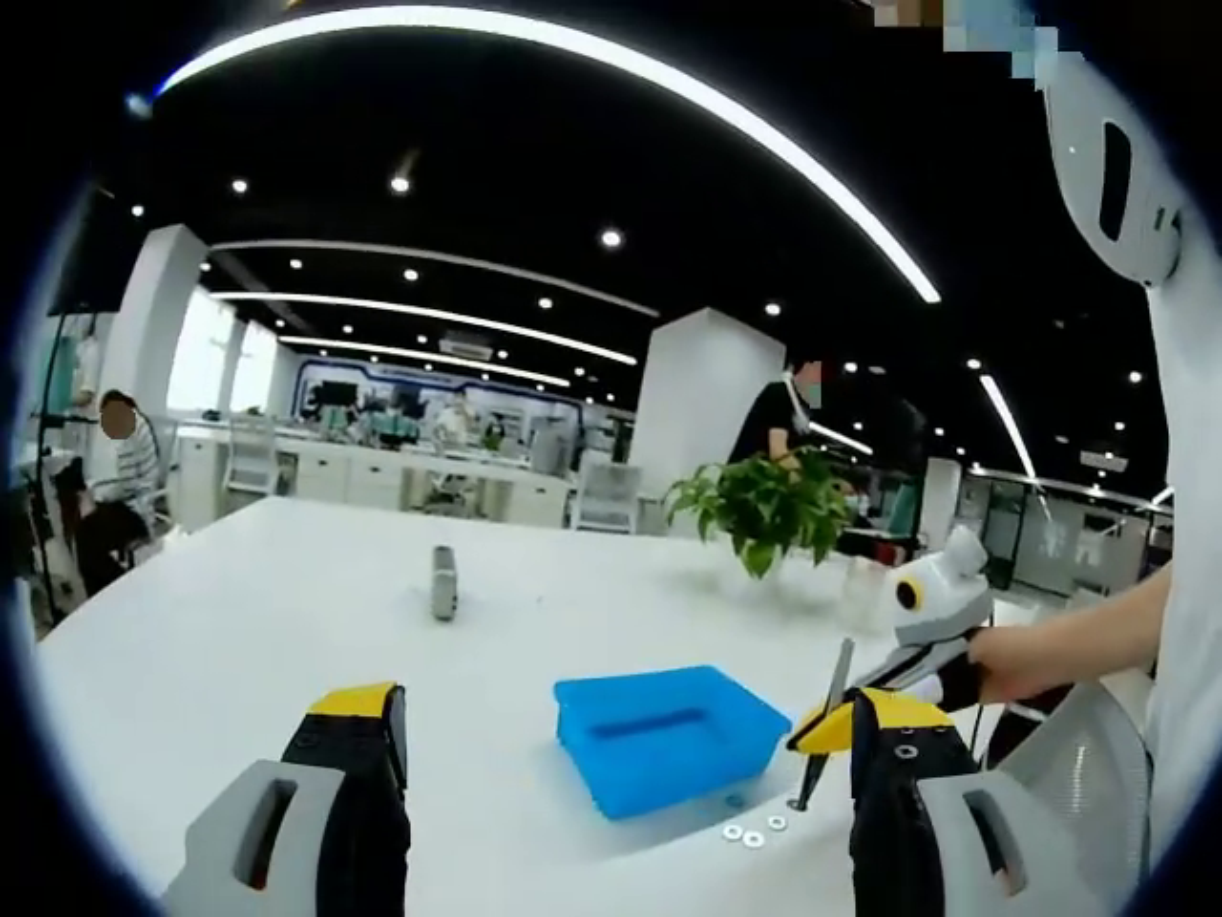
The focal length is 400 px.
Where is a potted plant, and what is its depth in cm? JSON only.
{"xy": [774, 511], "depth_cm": 71.1}
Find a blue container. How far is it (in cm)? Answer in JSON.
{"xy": [655, 740], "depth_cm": 30.7}
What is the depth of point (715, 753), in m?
0.23
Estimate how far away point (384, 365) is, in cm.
476.8
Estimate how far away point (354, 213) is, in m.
2.10
